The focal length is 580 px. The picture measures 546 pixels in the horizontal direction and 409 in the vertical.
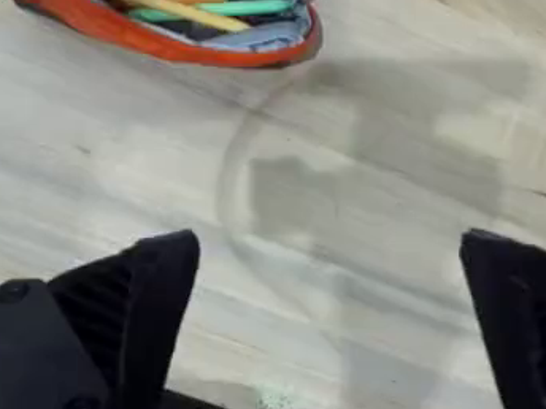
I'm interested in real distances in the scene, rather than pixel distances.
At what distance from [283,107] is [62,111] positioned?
6.62 inches

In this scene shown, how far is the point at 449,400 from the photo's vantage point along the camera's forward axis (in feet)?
1.655

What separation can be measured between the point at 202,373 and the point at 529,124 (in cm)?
34.2

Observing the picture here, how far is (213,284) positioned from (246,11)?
217 mm

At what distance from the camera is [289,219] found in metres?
0.473

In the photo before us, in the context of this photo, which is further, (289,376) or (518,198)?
(289,376)

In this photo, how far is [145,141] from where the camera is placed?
0.463m

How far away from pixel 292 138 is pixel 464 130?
13.8 centimetres

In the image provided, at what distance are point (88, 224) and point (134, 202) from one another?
41mm

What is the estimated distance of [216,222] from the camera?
1.558 ft

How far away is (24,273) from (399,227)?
305 mm

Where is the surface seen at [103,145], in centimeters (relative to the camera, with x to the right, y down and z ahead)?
(-13.0, -4.6, 46.4)

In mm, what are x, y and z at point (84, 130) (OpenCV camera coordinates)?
(-144, -57, 462)

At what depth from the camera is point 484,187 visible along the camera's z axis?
46.4 cm

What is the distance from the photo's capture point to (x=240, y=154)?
463 millimetres

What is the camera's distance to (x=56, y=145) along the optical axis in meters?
0.465

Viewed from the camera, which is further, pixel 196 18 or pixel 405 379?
pixel 405 379

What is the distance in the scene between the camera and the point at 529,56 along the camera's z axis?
442 millimetres

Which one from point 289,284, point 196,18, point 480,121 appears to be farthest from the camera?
point 289,284

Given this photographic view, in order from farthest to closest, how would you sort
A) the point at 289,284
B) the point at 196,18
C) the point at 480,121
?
the point at 289,284, the point at 480,121, the point at 196,18

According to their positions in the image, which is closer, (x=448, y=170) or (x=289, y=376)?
(x=448, y=170)

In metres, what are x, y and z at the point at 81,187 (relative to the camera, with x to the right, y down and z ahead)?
(-0.149, -0.013, 0.471)

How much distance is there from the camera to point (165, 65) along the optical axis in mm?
451
